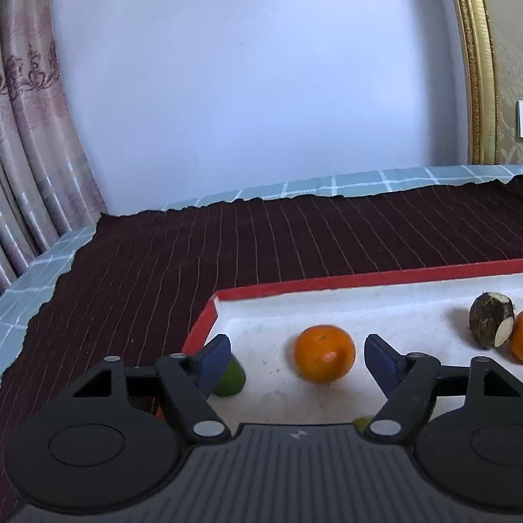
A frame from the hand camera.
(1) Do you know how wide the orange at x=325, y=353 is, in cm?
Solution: 4.4
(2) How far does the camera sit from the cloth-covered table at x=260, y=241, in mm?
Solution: 387
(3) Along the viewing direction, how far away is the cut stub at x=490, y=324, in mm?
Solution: 179
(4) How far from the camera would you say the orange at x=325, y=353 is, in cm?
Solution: 19.5
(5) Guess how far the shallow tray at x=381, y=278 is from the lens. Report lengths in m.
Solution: 0.242
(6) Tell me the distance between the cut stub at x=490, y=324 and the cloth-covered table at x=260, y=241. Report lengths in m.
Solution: 0.288
